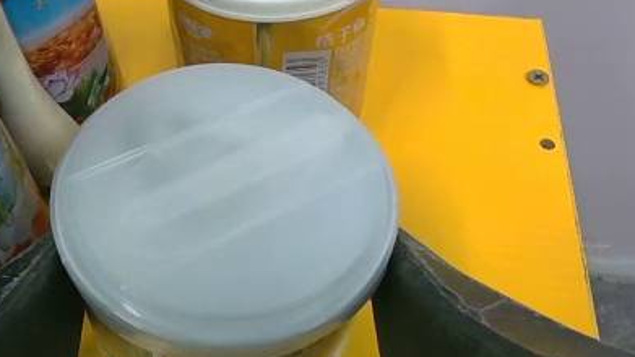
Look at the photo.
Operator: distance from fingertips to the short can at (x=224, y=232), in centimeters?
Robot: 3.4 cm
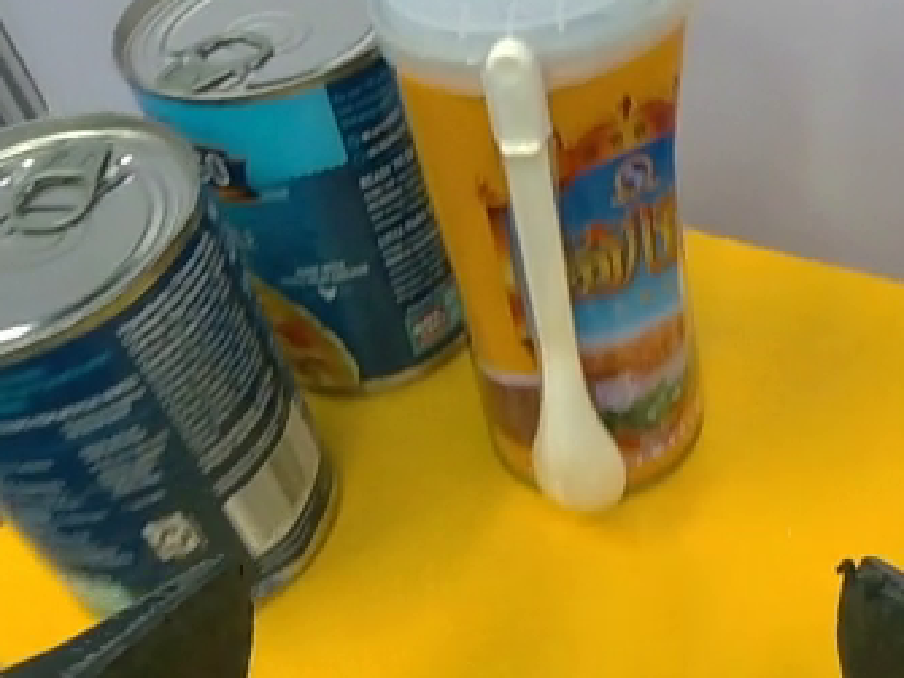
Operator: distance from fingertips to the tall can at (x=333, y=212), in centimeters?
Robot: 16.9 cm
